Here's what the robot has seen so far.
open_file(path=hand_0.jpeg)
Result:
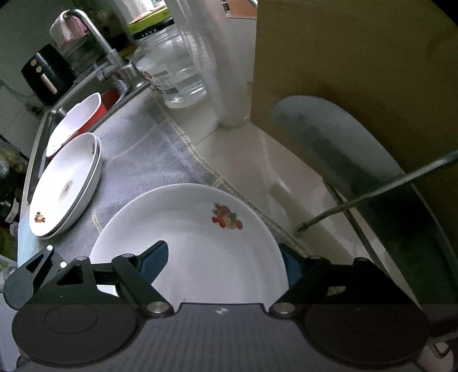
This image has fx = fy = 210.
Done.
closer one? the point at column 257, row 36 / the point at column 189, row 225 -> the point at column 257, row 36
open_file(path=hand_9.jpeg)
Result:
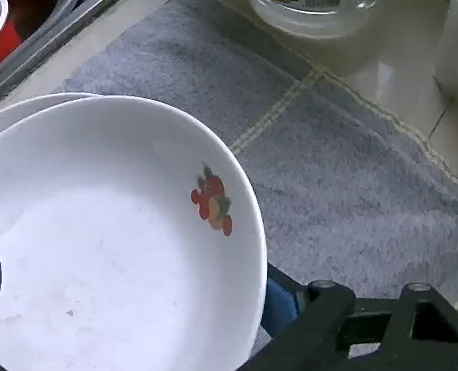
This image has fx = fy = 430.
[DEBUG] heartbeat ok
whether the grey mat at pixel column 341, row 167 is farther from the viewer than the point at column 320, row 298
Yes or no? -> yes
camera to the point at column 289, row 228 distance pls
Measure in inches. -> 8 in
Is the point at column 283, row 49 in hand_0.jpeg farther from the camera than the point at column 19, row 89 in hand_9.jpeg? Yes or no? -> no
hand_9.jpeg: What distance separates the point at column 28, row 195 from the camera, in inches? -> 7 in
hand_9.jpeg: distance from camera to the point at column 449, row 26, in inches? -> 8 in
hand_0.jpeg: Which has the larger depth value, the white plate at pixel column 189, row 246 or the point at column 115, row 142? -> the point at column 115, row 142
